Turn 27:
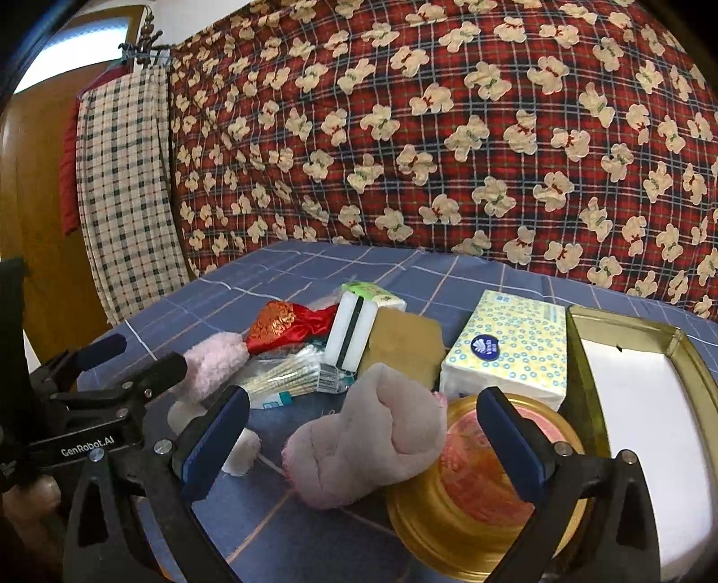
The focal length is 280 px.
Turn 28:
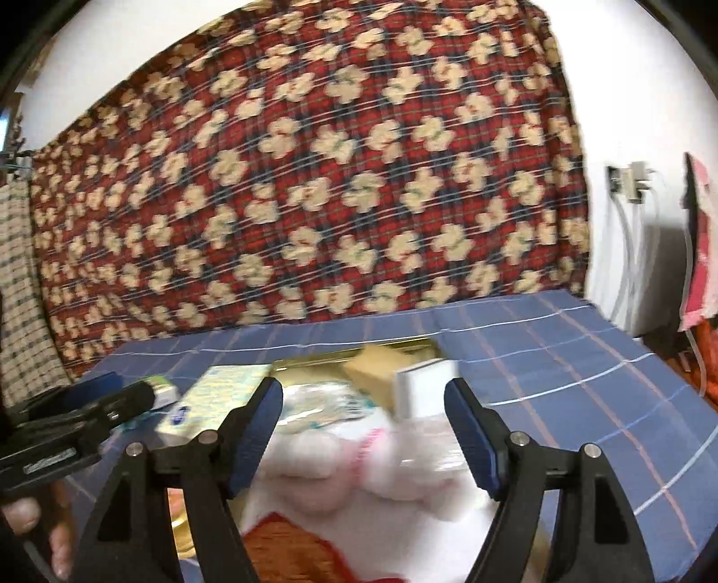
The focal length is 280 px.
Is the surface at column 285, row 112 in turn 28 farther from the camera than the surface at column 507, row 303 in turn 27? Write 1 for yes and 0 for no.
1
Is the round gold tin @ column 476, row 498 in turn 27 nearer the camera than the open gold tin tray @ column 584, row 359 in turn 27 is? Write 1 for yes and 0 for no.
1
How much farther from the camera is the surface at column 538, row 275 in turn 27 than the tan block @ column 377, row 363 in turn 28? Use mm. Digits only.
151
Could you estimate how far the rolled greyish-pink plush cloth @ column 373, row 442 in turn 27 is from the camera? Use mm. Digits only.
93
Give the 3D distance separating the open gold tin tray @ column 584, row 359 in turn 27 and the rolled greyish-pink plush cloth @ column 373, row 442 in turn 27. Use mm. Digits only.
182
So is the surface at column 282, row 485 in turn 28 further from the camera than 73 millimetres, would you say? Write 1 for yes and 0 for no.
1
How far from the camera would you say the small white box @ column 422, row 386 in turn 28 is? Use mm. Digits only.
223
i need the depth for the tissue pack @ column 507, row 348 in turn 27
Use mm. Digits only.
181
